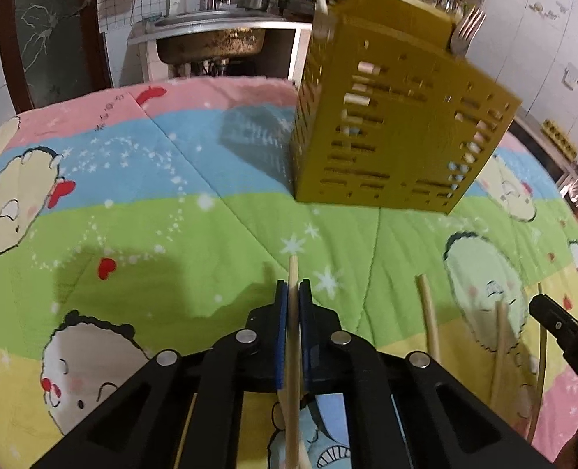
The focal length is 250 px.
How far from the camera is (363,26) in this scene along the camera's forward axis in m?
0.09

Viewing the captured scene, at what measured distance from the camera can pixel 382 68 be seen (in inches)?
4.09

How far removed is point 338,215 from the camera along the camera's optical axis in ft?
0.60

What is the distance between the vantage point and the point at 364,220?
0.598 feet

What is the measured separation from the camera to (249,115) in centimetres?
23.0

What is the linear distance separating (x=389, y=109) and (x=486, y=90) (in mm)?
73

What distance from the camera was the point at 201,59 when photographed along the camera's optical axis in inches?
29.87

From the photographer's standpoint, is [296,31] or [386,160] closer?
[386,160]

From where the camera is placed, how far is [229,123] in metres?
0.22

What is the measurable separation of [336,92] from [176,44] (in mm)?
926

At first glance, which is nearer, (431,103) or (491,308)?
(431,103)

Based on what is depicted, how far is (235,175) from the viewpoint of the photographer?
185mm

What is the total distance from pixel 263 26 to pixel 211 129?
0.78m

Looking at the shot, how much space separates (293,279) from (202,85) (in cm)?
26.1

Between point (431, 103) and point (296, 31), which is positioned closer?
point (431, 103)

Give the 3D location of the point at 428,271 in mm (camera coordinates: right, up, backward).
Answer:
(100, -27, -162)

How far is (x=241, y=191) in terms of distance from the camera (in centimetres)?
17.8

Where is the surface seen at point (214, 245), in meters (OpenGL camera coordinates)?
(-0.046, -0.007, -0.153)

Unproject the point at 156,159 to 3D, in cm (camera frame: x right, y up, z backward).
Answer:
(-11.0, 6.1, -18.3)

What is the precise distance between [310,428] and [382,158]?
16.7cm

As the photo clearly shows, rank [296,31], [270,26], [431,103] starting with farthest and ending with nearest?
[296,31]
[270,26]
[431,103]

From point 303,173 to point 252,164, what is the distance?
5.1cm

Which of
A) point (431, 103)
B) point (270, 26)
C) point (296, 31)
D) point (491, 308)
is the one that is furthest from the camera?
point (296, 31)
